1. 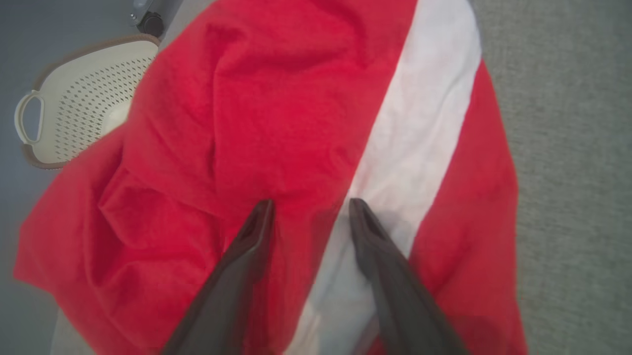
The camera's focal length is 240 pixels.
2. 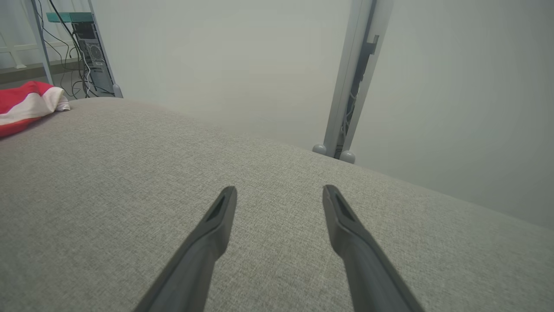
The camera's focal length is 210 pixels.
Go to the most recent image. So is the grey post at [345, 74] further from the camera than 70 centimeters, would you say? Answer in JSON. {"result": false}
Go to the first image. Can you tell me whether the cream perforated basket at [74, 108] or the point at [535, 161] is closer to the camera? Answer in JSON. {"result": "point at [535, 161]"}
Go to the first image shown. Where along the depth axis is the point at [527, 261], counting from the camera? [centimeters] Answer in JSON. {"result_cm": 9.9}
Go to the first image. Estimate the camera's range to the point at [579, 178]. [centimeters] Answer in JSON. {"result_cm": 10.3}
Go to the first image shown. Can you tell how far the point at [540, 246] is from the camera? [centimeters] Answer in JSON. {"result_cm": 9.9}
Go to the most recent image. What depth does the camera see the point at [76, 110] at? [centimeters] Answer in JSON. {"result_cm": 35.9}
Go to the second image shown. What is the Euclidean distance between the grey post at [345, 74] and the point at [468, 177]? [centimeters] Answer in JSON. {"result_cm": 34.7}
